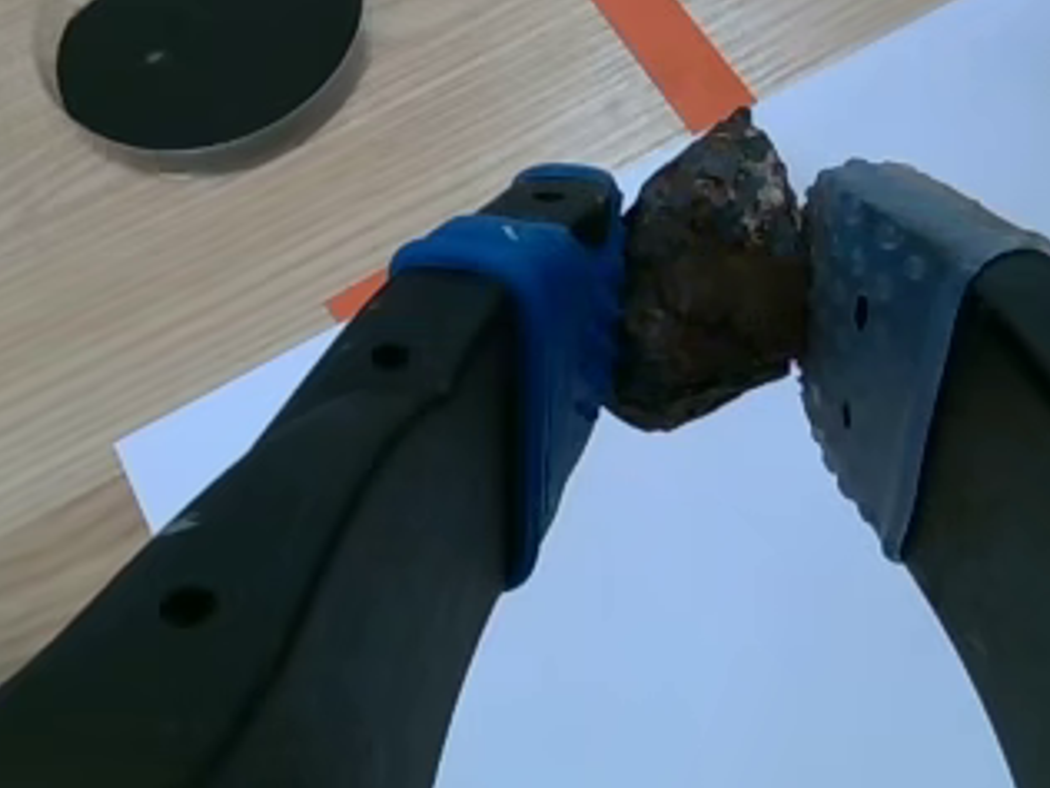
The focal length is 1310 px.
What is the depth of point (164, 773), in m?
0.07
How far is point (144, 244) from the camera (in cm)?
32.0
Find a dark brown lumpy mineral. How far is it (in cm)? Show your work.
Pixel: (712, 294)
Edge pixels: (626, 264), (805, 277)
Size in the image = sqrt((805 - 626)^2 + (277 - 264)^2) = 179 px
Real size: about 2.0 cm
Distance from the camera = focal length * real size / size in the image = 1310 * 2.0 / 179 = 14.6 cm
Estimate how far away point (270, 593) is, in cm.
7.9
